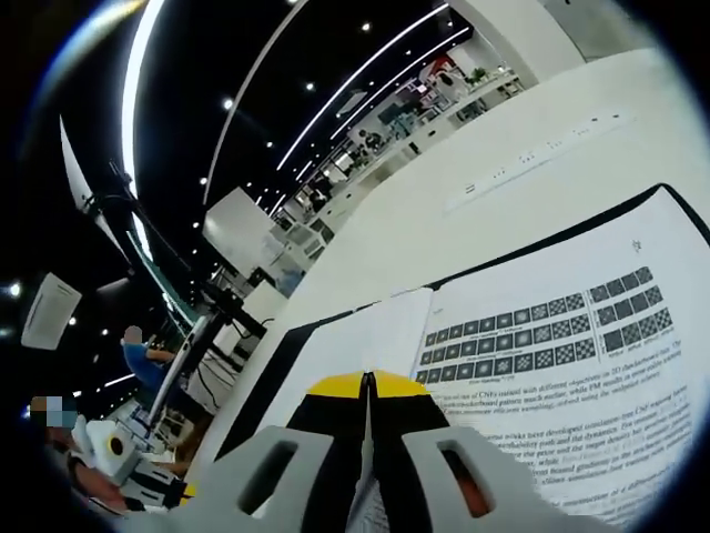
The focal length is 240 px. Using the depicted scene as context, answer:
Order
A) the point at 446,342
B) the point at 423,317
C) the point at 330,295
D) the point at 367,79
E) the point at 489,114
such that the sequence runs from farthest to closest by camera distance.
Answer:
the point at 367,79
the point at 489,114
the point at 330,295
the point at 423,317
the point at 446,342

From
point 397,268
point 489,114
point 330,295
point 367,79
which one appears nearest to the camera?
point 397,268

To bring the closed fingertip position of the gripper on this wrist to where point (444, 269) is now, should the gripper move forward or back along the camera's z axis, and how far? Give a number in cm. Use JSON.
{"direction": "forward", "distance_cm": 6.2}

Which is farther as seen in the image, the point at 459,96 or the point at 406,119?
the point at 406,119

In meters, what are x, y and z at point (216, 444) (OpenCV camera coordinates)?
(-0.235, 0.277, 0.241)

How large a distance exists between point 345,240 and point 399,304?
0.408 metres

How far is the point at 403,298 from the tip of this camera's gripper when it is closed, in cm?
8.2

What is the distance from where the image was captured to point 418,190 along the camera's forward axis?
42.6 cm

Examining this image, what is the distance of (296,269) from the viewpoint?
392.4cm

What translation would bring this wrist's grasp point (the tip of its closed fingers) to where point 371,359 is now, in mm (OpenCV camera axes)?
(1, 1, 35)

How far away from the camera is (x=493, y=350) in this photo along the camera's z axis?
0.312 feet

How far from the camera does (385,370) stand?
0.460 feet

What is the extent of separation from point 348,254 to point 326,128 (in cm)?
573.8

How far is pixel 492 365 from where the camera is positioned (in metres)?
0.089

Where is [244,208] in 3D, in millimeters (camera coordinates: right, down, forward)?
(-2421, -1287, 4203)

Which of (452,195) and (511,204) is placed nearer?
(511,204)

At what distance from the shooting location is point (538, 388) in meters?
0.063

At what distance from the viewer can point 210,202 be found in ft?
13.027

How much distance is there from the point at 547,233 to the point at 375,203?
0.567 m

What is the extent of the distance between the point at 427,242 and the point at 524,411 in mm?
201

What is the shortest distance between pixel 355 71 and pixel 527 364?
209.42 inches

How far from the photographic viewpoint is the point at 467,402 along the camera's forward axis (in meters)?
0.084

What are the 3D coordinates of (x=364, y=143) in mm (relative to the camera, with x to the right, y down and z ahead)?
(11, -3044, 5006)

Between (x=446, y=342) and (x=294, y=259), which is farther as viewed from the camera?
(x=294, y=259)

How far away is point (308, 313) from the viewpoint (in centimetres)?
36.5

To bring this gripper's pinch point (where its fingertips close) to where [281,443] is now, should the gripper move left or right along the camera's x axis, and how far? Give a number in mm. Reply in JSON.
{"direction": "left", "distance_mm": 27}

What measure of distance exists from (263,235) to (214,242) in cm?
113.5
